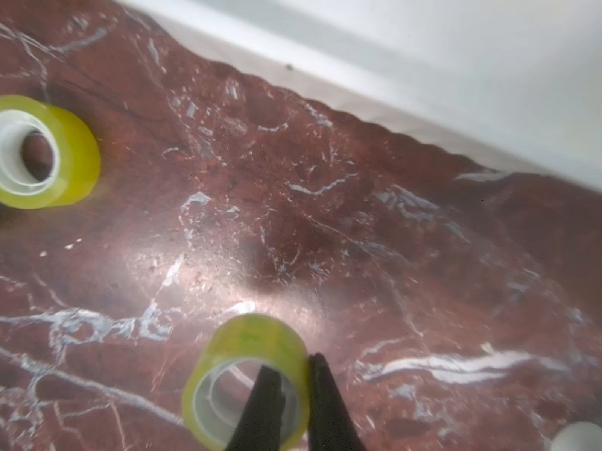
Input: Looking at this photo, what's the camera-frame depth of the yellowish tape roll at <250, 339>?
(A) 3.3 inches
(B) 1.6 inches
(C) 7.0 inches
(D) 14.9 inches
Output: A
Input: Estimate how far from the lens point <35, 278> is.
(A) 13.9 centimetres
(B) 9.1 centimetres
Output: A
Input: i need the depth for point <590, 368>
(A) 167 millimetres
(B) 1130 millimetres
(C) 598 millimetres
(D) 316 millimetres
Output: A
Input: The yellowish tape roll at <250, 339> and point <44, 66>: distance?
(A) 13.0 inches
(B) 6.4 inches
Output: B
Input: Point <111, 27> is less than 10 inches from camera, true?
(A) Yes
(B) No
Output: A
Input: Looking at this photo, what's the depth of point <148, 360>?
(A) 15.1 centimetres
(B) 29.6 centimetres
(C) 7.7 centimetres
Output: A
